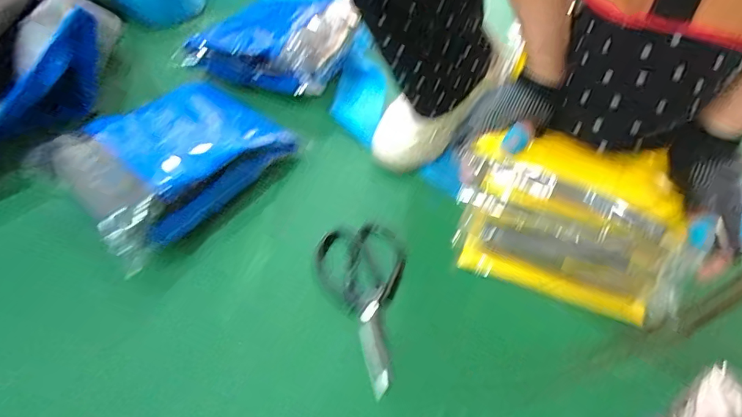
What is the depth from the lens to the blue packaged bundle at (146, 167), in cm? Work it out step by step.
Edge pixels: (109, 250), (278, 124)
True size across the view ≈ 27.9 cm
Apparent size = √((278 − 109)² + (250 − 124)²) = 211 px
Focal length ≈ 450 px
Depth = focal length × true size ÷ apparent size = 450 × 27.9 ÷ 211 = 59.5 cm
